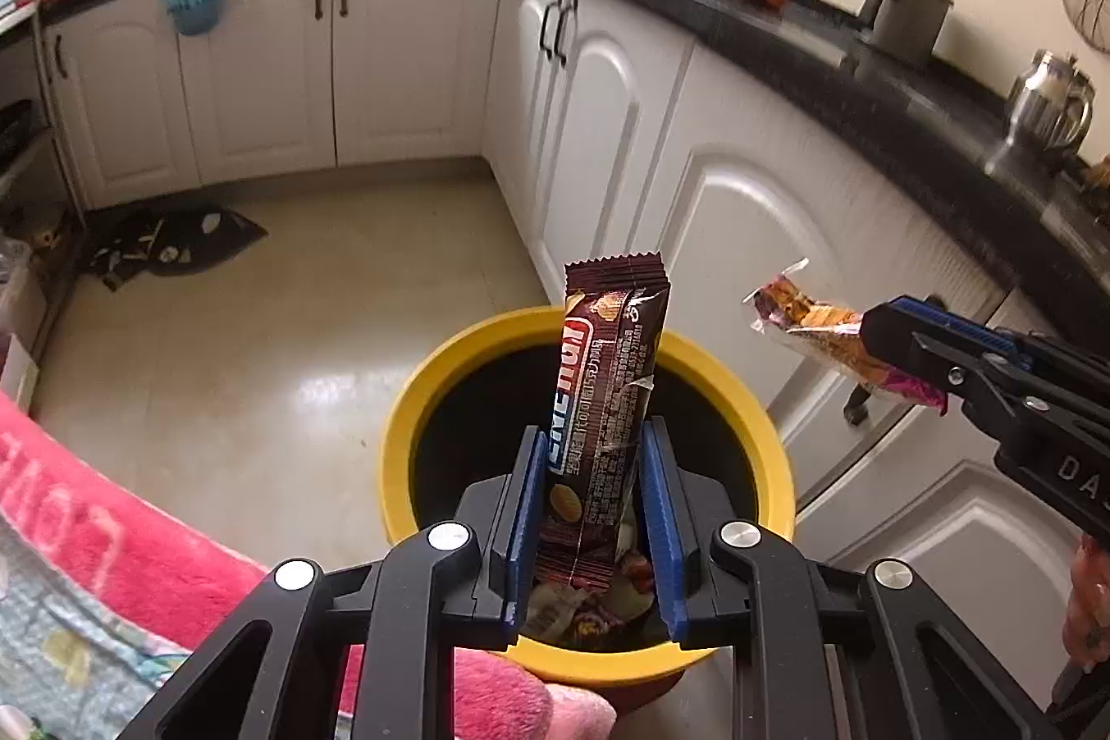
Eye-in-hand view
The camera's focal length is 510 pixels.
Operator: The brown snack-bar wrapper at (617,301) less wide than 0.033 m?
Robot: Yes.
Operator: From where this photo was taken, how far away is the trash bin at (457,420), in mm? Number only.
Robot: 354
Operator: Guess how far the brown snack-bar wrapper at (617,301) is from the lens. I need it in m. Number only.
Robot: 0.106
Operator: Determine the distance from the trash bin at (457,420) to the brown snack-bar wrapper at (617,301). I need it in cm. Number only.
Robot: 27.8
